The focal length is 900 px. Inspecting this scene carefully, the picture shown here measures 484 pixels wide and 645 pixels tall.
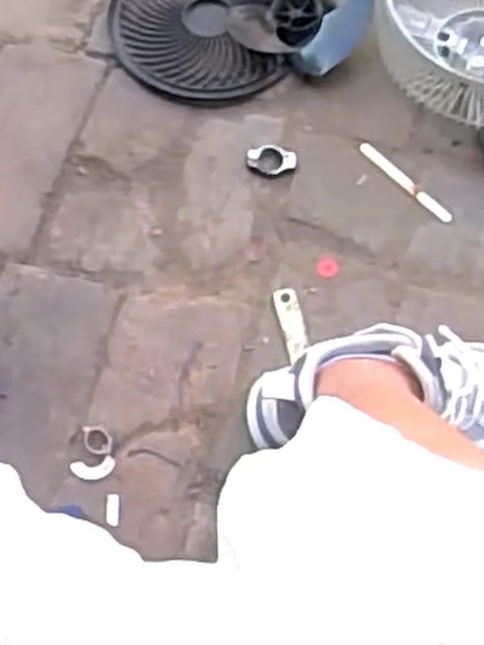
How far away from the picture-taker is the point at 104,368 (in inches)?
31.25

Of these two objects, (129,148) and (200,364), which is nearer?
(200,364)

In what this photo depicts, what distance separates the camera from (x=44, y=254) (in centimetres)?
82.8

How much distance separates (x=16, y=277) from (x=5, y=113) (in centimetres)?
18.7

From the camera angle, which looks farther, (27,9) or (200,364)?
(27,9)

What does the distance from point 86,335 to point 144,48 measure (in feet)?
1.036

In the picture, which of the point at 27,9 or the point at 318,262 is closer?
the point at 318,262

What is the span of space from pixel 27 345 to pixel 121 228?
142 mm

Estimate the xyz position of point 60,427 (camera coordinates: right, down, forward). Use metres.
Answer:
(-0.156, 0.089, 0.767)

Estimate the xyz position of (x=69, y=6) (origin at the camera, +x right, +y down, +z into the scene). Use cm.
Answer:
(-18.6, -34.1, 94.7)

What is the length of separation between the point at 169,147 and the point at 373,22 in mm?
238

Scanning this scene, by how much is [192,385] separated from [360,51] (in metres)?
0.374

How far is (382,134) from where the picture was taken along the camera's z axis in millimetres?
876

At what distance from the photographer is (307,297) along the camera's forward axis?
820mm

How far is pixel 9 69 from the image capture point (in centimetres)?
91.1

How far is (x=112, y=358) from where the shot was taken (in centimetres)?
79.6

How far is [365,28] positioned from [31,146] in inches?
13.76

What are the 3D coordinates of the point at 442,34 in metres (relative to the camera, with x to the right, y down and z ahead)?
(0.194, -0.282, 0.884)

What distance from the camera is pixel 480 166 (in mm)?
868

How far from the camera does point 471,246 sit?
2.734ft

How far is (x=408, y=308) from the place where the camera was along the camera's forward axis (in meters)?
0.812
